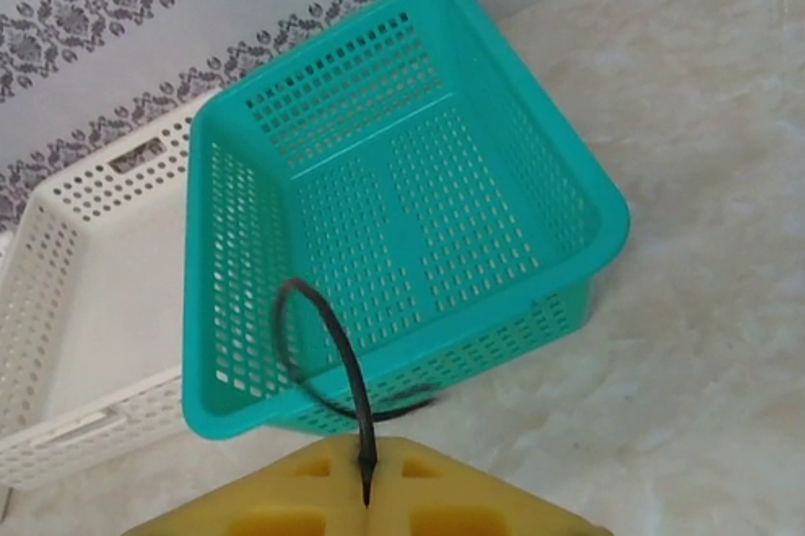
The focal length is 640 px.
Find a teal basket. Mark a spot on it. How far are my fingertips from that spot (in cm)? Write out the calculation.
Where the fingertips would meet: pixel (370, 469), depth ≈ 9.3 cm
Teal basket: pixel (392, 164), depth ≈ 57.1 cm
Ahead = object depth - fingertip depth = 57.1 - 9.3 = 47.8 cm
Right of the fingertips ≈ 2.3 cm
Down from the fingertips ≈ -9.1 cm
Straight-line distance = √(ahead² + right² + down²) = √(47.8² + 2.3² + (-9.1)²) = 48.7 cm
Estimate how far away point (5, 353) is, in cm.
57.2
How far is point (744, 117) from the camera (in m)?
0.439
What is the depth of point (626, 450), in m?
0.341
